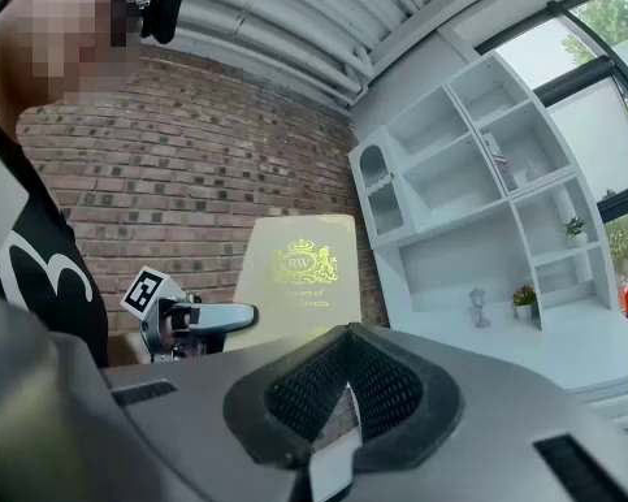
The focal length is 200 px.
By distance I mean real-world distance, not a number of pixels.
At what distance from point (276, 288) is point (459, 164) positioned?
1070 millimetres

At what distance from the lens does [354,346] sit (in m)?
0.100

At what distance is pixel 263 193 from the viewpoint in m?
0.908

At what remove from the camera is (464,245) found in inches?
33.60

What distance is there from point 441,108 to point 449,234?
27.91 inches

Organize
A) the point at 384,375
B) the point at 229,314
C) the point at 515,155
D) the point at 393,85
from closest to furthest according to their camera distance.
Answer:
1. the point at 384,375
2. the point at 229,314
3. the point at 515,155
4. the point at 393,85

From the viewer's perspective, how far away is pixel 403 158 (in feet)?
3.135

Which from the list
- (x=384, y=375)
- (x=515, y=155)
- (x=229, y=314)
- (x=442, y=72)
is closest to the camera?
(x=384, y=375)

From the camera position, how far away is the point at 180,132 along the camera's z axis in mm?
733

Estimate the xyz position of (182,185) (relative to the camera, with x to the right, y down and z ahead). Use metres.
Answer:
(-0.536, -0.247, 0.714)

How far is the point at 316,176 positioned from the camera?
1.125 meters

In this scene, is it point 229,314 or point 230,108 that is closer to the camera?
point 229,314

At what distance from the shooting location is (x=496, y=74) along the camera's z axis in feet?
1.458

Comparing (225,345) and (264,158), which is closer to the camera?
(225,345)

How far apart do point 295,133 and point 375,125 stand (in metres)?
0.708

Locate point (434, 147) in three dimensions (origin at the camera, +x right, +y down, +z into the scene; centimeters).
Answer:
(68.7, -59.6, 90.3)

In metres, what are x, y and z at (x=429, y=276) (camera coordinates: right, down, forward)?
(0.669, 0.163, 1.028)

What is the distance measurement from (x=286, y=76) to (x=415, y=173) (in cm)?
120.8

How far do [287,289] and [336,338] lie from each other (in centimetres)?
14.9

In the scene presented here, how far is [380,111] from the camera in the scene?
4.252 feet

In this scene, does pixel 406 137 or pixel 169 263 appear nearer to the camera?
pixel 169 263

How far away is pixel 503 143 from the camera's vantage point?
0.586 meters

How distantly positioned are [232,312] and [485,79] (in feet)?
4.187
